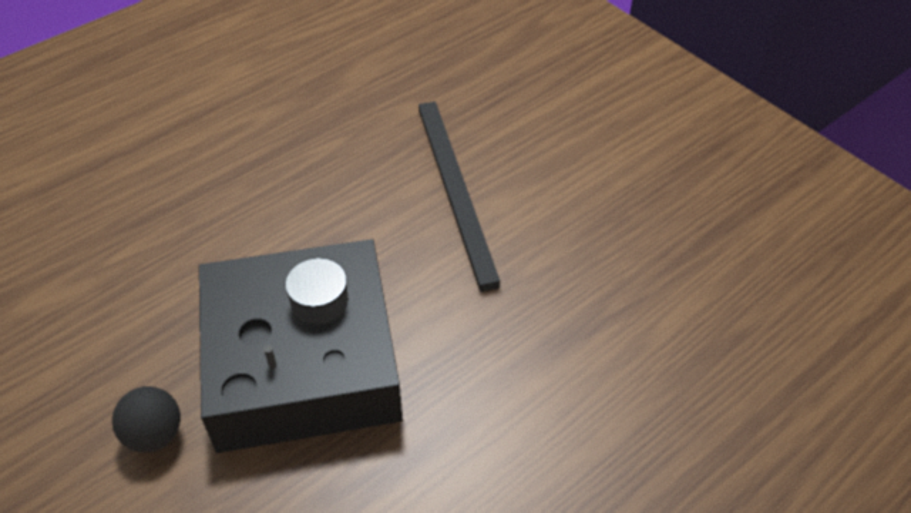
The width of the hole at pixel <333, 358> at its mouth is 13 mm.
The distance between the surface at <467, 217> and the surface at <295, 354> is 183 mm.
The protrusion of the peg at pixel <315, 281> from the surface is 20 mm.
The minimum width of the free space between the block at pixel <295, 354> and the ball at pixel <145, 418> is 17 mm.
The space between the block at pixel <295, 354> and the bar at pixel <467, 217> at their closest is 67 mm.
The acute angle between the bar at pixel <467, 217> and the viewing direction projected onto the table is 14 degrees.
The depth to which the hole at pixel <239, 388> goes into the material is 4 mm.
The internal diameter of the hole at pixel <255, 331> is 21 mm.
